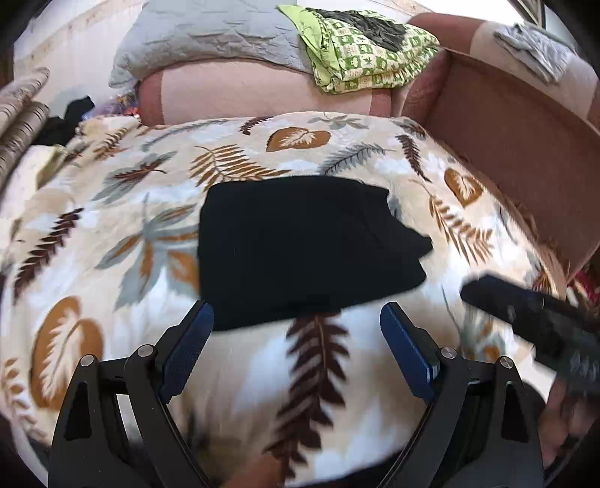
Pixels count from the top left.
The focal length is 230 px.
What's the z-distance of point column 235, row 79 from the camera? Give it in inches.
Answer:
19.1
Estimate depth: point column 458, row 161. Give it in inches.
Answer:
19.3
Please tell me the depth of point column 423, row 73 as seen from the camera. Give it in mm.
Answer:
523
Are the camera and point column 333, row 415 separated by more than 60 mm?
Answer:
Yep.
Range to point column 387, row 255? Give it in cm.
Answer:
20.3
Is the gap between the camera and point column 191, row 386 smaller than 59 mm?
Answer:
Nope.
